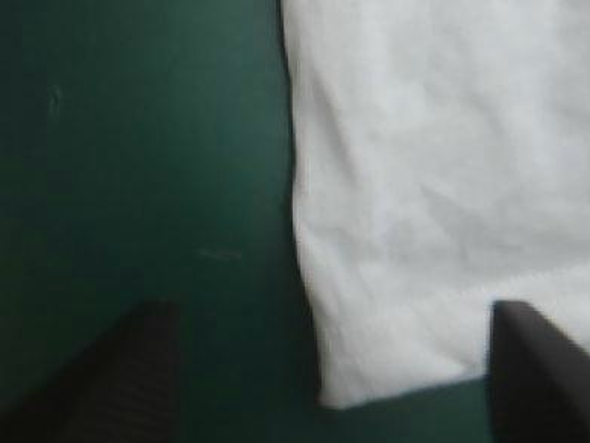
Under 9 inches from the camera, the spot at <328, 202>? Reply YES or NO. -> YES
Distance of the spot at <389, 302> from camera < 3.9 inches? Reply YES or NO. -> NO
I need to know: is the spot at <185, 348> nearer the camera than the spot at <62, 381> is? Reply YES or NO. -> NO
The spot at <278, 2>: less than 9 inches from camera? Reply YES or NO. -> YES
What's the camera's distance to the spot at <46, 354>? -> 6.6 inches
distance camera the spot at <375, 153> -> 6.6 inches
